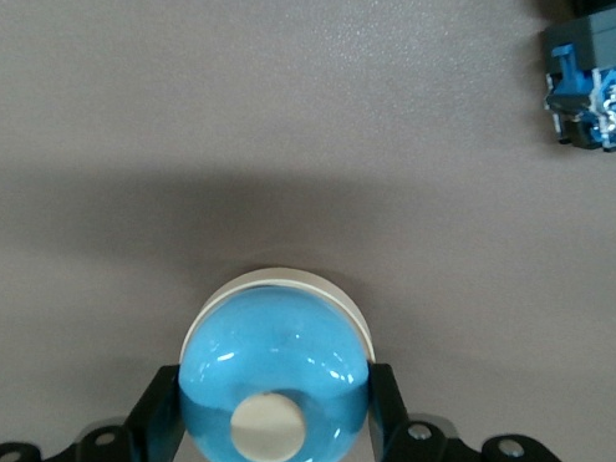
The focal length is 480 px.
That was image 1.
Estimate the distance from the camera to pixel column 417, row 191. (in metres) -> The camera sees pixel column 417, row 191 at a depth of 0.168 m.
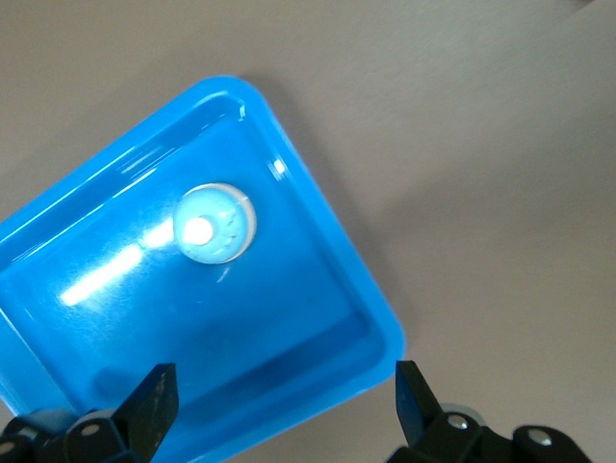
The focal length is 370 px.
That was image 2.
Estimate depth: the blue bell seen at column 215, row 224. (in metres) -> From the lens, the blue bell seen at column 215, row 224 is about 0.269 m away.
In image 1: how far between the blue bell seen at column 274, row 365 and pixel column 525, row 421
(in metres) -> The actual distance between the blue bell seen at column 274, row 365 and pixel column 525, row 421 is close to 0.115 m.
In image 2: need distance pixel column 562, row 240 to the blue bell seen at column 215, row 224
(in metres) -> The distance separating pixel column 562, row 240 and the blue bell seen at column 215, row 224 is roughly 0.269 m.
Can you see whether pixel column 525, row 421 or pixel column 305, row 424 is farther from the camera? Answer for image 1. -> Measured from the camera, the farther of pixel column 525, row 421 and pixel column 305, row 424 is pixel column 525, row 421.
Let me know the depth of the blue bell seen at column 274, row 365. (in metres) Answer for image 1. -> As far as I can tell, the blue bell seen at column 274, row 365 is 0.130 m from the camera.
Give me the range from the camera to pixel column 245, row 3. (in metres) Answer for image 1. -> Along the camera's viewing axis, pixel column 245, row 3 is 0.155 m out.
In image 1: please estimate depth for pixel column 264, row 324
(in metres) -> The z-distance from the camera to pixel column 264, row 324 is 0.135 m.
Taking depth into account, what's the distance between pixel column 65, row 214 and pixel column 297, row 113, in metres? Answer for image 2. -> distance from pixel column 65, row 214 to pixel column 297, row 113 is roughly 0.205 m
